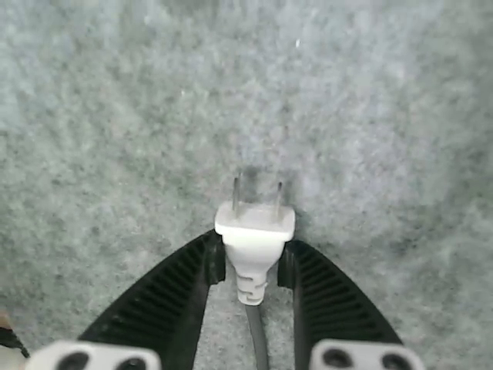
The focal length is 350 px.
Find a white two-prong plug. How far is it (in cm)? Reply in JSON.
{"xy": [254, 223], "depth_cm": 11.8}
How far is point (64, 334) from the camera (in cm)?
17.7
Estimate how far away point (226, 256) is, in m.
0.126
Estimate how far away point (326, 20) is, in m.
0.105
